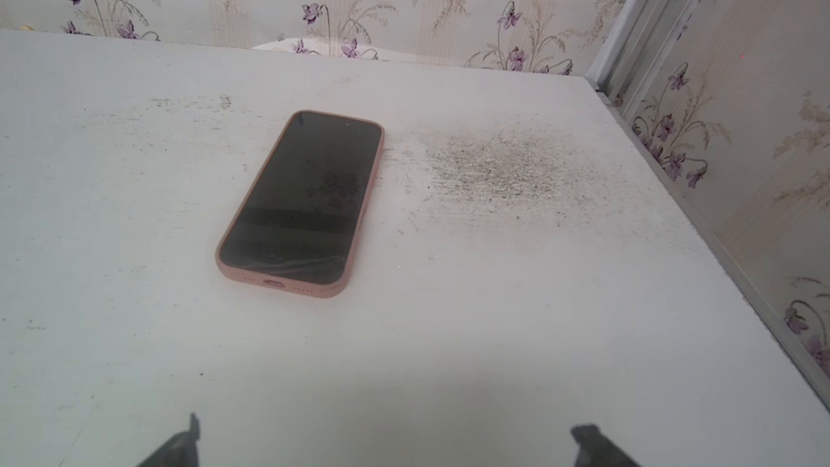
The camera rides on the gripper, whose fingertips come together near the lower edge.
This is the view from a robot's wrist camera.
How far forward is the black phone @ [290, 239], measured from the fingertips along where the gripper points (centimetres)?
around 13.9 centimeters
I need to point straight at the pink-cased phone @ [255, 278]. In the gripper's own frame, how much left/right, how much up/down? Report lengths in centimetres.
left 7.0 centimeters, then down 2.9 centimeters
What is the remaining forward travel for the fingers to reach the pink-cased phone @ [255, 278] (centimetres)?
around 11.7 centimeters
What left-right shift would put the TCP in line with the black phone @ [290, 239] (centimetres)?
left 5.4 centimeters
